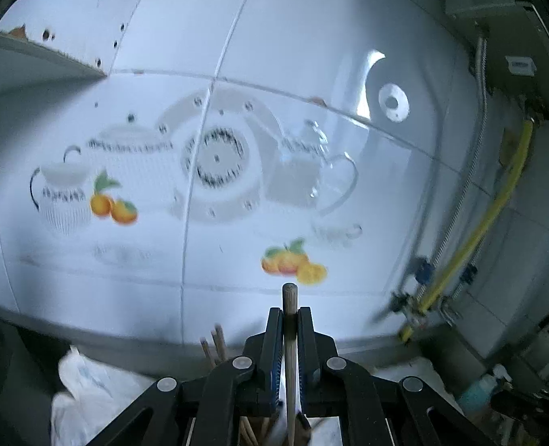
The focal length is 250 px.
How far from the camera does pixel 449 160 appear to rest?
33.4 cm

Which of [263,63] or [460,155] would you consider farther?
[460,155]

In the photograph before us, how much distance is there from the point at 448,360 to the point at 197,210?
69.5 cm

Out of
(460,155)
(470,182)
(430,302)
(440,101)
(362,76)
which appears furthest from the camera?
(430,302)

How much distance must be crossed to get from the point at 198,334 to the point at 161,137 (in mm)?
276

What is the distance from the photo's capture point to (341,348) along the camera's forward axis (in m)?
0.396

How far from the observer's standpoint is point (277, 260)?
32.2cm

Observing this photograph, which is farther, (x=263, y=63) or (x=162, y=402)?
(x=263, y=63)

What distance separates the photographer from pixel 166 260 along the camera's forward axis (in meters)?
0.284

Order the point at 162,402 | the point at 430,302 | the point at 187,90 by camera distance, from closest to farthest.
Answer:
1. the point at 162,402
2. the point at 187,90
3. the point at 430,302

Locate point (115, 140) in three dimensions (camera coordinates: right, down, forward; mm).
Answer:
(-174, -94, 220)

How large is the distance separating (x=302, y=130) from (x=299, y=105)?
0.030 m

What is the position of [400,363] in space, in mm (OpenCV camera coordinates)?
(300, 330, 468)

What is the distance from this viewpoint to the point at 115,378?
280mm

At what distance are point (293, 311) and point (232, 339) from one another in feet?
0.936

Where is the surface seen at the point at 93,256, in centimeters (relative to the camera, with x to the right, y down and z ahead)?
(-23.3, 3.5, 25.5)

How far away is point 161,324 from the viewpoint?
31.4 cm

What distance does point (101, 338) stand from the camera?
0.283 m

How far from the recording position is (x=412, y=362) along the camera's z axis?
18.46 inches

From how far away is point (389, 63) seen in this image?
257 mm

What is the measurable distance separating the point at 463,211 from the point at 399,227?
0.178m

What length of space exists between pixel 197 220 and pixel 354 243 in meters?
0.217
